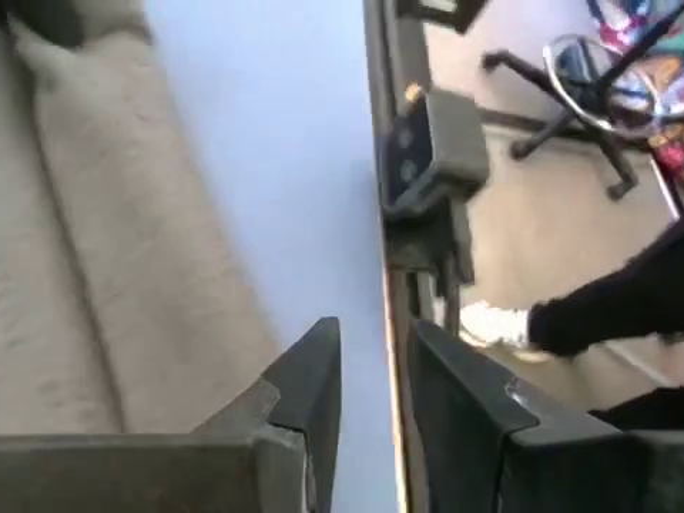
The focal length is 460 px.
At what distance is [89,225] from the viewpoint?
172 mm

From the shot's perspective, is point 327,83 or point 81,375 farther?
point 327,83

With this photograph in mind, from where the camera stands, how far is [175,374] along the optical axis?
0.159m

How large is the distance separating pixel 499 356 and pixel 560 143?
902 mm

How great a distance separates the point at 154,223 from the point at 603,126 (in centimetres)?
180.3

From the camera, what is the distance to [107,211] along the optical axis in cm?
17.5

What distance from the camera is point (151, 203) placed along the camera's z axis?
17.8 cm

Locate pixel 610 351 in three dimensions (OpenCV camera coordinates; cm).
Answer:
(66.6, 23.6, 115.2)

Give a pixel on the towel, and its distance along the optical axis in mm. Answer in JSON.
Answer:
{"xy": [13, 244], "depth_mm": 159}

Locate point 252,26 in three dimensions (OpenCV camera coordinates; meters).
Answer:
(-0.050, -0.129, 0.257)

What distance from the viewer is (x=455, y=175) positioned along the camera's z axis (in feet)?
0.595

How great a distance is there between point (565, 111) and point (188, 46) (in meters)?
1.670

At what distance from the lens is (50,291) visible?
158mm

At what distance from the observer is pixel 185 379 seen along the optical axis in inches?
6.26

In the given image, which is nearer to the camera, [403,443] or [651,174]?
[403,443]

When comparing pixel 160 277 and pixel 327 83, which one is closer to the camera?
pixel 160 277

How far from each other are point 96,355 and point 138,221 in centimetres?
5.2

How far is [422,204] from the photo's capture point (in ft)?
0.640
